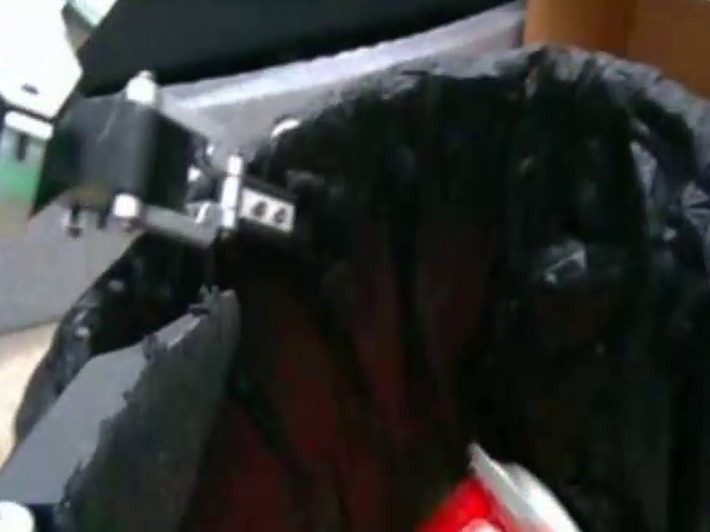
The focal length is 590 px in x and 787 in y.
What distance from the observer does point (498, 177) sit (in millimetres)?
289

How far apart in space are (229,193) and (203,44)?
51.0 centimetres

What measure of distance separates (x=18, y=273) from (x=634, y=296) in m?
0.665

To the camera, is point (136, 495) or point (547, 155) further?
point (547, 155)

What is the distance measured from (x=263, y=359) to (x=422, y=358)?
3.54 inches

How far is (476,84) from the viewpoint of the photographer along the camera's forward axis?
27.5 cm

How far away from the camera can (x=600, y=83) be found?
0.770ft

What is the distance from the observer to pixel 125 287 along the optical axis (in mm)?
247

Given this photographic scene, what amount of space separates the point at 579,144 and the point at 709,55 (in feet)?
3.011

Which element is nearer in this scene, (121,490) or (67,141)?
(121,490)

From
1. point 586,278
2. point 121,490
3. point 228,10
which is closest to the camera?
point 121,490

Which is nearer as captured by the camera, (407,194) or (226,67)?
(407,194)

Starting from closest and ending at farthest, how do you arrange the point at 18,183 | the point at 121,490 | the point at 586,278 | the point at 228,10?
the point at 121,490
the point at 18,183
the point at 586,278
the point at 228,10

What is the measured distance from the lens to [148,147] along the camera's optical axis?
0.226 meters

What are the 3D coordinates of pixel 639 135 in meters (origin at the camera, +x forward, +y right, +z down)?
(0.227, 0.115, -0.040)

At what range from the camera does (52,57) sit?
0.231 meters

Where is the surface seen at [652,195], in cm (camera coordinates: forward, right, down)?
(22.7, 12.1, -2.2)

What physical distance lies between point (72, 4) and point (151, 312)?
0.092 metres

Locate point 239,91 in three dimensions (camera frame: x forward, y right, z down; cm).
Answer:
(73.1, -13.1, -15.3)

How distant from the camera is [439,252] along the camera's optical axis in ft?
1.029

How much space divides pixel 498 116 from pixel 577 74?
4.2 centimetres

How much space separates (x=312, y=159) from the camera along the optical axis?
29.3cm

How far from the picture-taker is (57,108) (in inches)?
8.87
